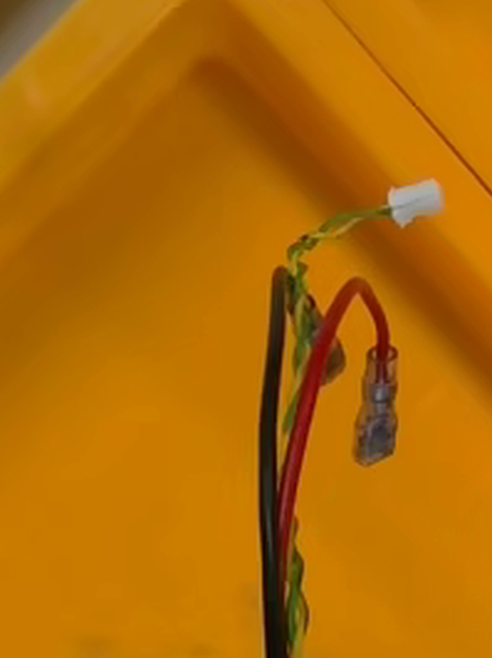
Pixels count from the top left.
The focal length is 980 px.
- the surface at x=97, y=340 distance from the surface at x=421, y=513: 11.5 centimetres
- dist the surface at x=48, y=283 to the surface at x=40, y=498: 6.6 centimetres
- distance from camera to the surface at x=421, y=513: 30.6 centimetres
